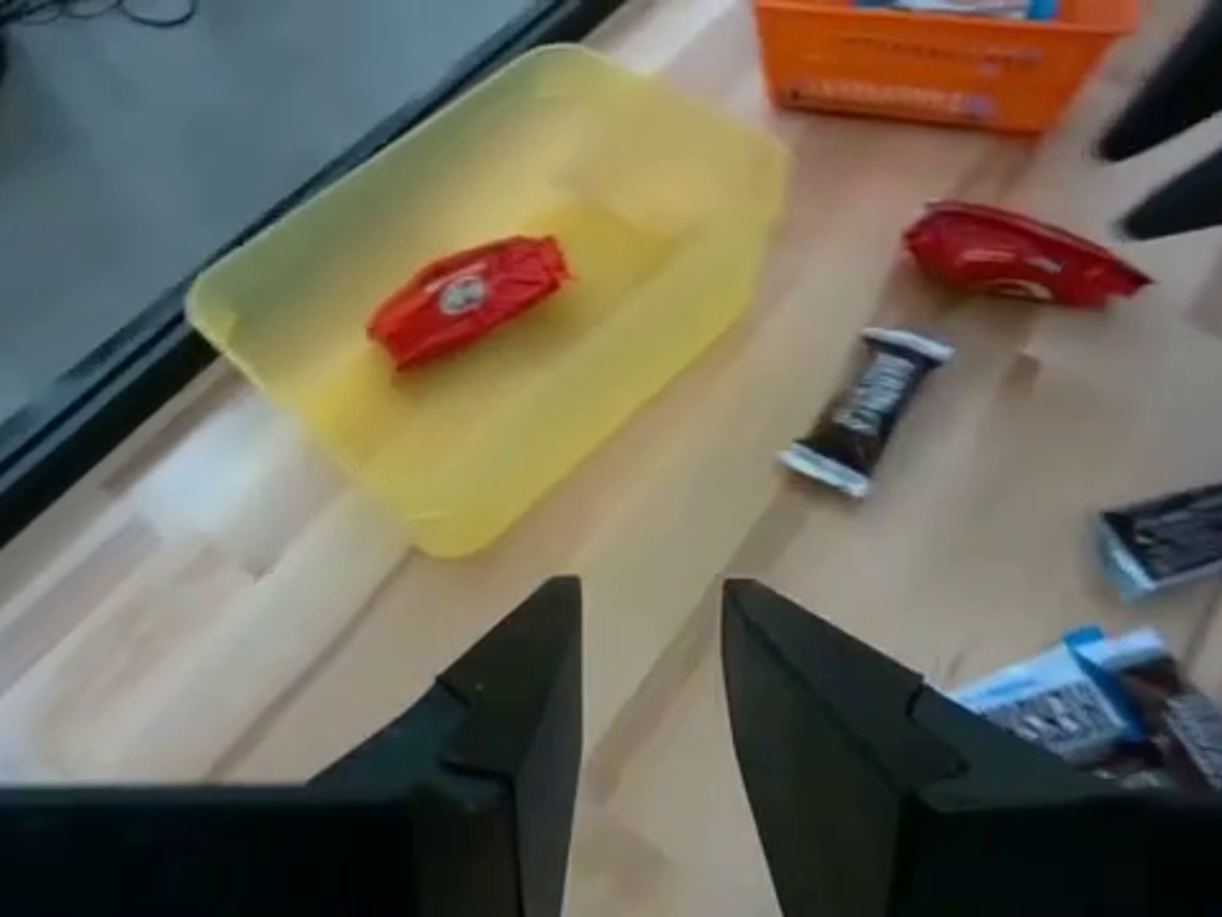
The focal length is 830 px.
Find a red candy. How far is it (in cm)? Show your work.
Location: (977, 244)
Opposite edges: (1019, 299), (1035, 221)
Apparent size = sqrt((1035 - 1019)**2 + (299 - 221)**2) = 80 px
True size ~ 2.9 cm
Depth = focal length * true size / apparent size = 830 * 2.9 / 80 = 30.1 cm
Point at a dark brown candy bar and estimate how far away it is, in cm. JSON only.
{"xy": [836, 457], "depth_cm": 28.6}
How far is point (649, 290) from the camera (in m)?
0.257
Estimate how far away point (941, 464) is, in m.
0.288
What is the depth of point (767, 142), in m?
0.285
